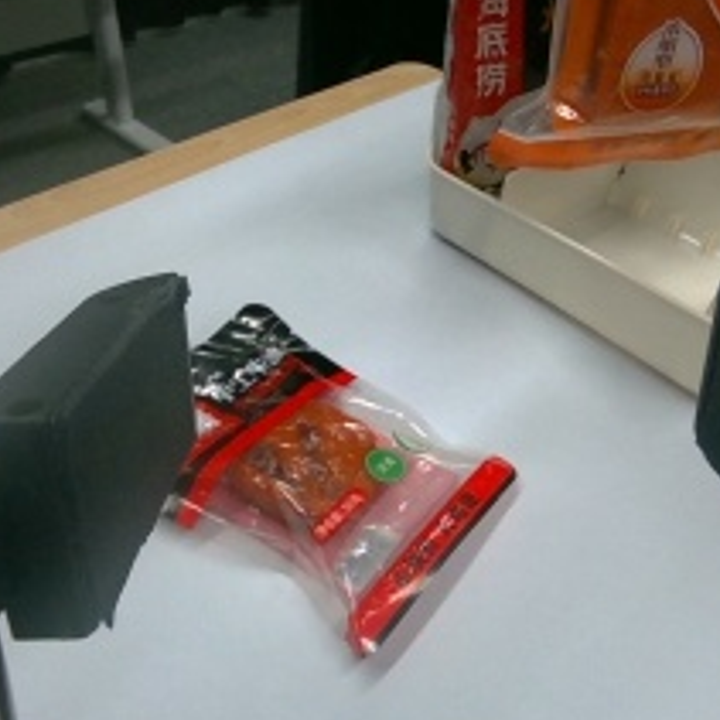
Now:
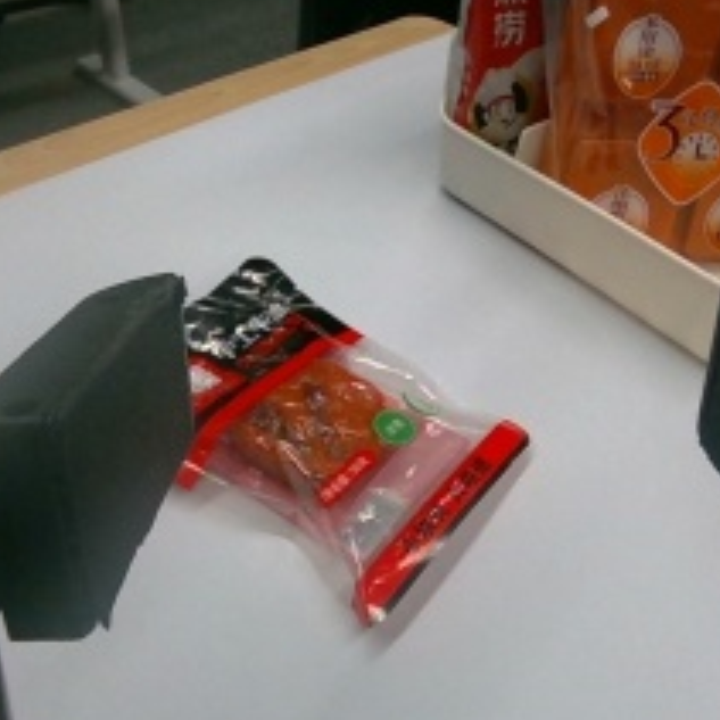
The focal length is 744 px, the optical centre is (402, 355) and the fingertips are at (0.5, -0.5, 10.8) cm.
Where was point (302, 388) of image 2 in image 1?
[297, 429]
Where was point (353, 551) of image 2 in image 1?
[346, 585]
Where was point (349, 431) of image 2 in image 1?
[342, 469]
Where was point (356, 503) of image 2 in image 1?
[350, 538]
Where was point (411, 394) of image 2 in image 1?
[401, 432]
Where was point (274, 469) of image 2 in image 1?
[271, 507]
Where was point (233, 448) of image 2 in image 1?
[232, 488]
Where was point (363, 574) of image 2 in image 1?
[356, 608]
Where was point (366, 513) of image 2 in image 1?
[359, 548]
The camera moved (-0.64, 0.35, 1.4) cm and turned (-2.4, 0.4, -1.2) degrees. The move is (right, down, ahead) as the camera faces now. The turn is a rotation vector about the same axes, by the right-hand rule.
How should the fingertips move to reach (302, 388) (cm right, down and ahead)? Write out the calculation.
Same point in image 1: (297, 429)
Lens distortion: small
Corrected for the turn = (297, 429) rotated by (2.4, -0.4, 1.2) degrees = (291, 395)
Disparity in x = 291 - 302 = -11 px
Pixels from centre = 291 - 402 = -111 px
Depth = (focal length * move right - pixels from centre * move ahead) / disparity = (744 * (-0.64) - (-111) * 1.4) / (-11) = (-476.16 - (-155.4)) / (-11) = -320.76 / (-11) = 29.2 cm
Right of the camera = (x - centre x) * depth / focal length = (302 - 402) * 29.2 / 744 = -3.9 cm
Down from the camera = (y - centre y) * depth / focal length = (388 - 355) * 29.2 / 744 = 1.3 cm
Offset = (right, down, depth) - fingertips = (-3.9, 1.3, 29.2) - (0.5, -0.5, 10.8) = (-4.4, 1.8, 18.4) cm
Is that point where the fingertips would close? no
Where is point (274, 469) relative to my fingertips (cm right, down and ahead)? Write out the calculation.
Same point in image 1: (271, 507)
Lens distortion: small
Corrected for the turn = (271, 507) rotated by (2.4, -0.4, 1.2) degrees = (264, 472)
Disparity in x = 264 - 274 = -10 px
Pixels from centre = 264 - 402 = -138 px
Depth = (focal length * move right - pixels from centre * move ahead) / disparity = (744 * (-0.64) - (-138) * 1.4) / (-10) = (-476.16 - (-193.2)) / (-10) = -282.96 / (-10) = 28.3 cm
Right of the camera = (x - centre x) * depth / focal length = (274 - 402) * 28.3 / 744 = -4.9 cm
Down from the camera = (y - centre y) * depth / focal length = (469 - 355) * 28.3 / 744 = 4.3 cm
Offset = (right, down, depth) - fingertips = (-4.9, 4.3, 28.3) - (0.5, -0.5, 10.8) = (-5.4, 4.8, 17.5) cm
Is that point where the fingertips would close? no
